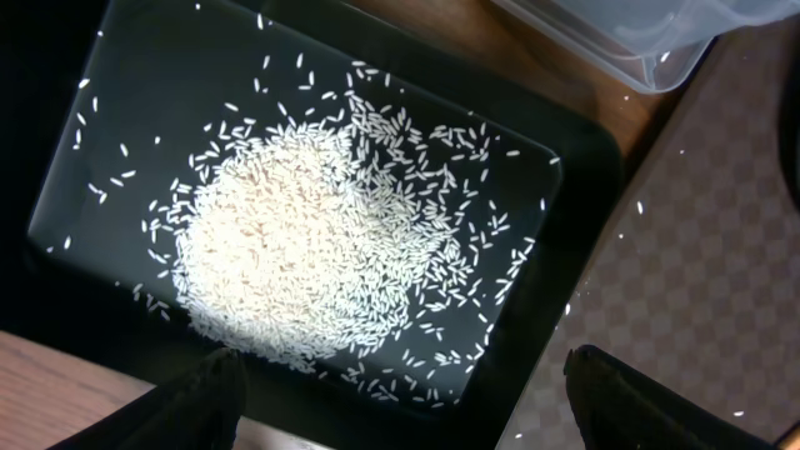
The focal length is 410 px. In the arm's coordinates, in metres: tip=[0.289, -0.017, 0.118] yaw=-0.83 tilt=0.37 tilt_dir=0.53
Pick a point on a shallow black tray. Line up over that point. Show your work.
Shallow black tray: at (79, 319)
Going straight down, the gripper lands at: (382, 267)
Gap right in the image ≈ -0.149 m
Gap up in the image ≈ -0.024 m
Image right, in the arm's axes = (cos(yaw), sin(yaw)) = (cos(-0.83), sin(-0.83)) = (0.675, -0.738)
Image up, in the arm's axes = (-sin(yaw), cos(yaw)) = (0.738, 0.675)
Move = gap right * image right + gap up * image up = -0.149 * (0.675, -0.738) + (-0.024) * (0.738, 0.675) = (-0.118, 0.094) m
Goal = tip + move = (0.289, -0.017) + (-0.118, 0.094) = (0.171, 0.077) m
Length of the move = sqrt((-0.118)^2 + 0.094^2) = 0.151 m
Lined up already (within 0.02 m)? 0.151 >= 0.02, so no
